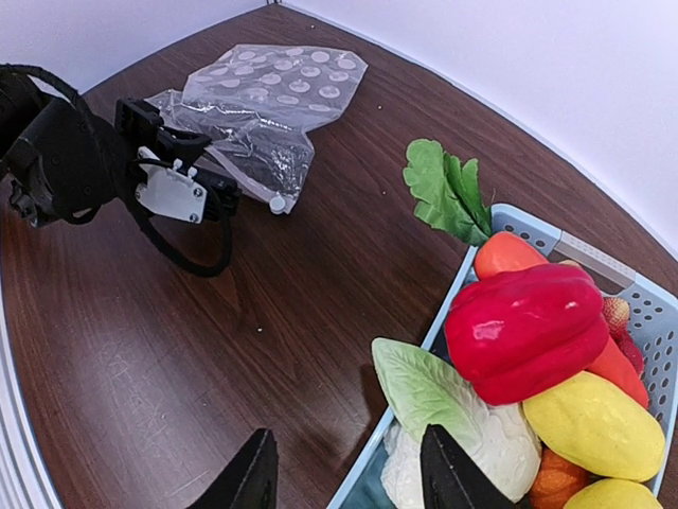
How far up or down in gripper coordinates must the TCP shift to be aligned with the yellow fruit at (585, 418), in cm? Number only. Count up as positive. -6.4
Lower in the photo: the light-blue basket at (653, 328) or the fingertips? The fingertips
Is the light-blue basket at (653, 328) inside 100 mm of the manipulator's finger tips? No
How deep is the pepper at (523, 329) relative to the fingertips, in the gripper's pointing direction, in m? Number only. 0.069
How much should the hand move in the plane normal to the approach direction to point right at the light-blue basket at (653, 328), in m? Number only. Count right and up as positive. 0.277, -0.071
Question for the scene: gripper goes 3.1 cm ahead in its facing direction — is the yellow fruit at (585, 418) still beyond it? Yes
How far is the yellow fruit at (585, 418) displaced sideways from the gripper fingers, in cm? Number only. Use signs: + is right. 13.7
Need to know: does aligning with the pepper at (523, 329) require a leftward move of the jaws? No
